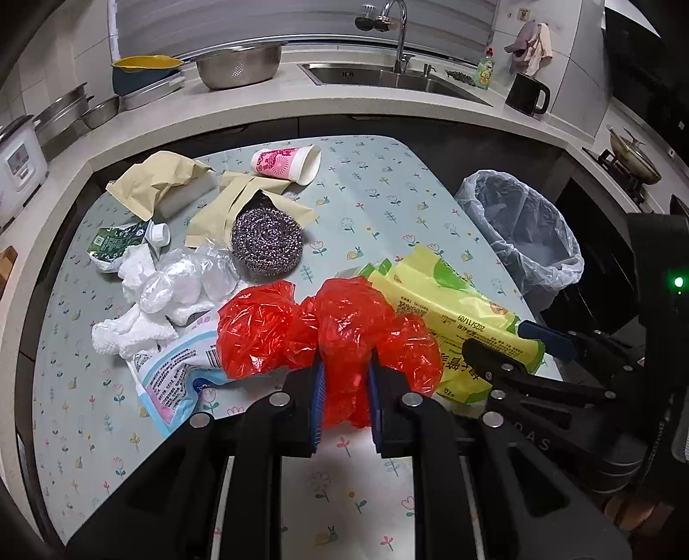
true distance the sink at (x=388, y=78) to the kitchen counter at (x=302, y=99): 0.623 metres
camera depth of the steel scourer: 0.245 metres
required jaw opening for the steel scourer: 0.071 metres
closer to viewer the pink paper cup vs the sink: The pink paper cup
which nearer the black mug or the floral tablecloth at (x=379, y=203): The floral tablecloth
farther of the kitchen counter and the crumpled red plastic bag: The kitchen counter
